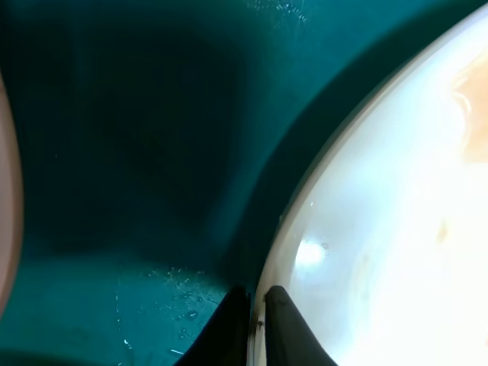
**What is the two-direction offset between the gripper axis and the white plate at [419, 203]? Give it in centimetres. Round it.**
right by 5 cm / up by 2 cm

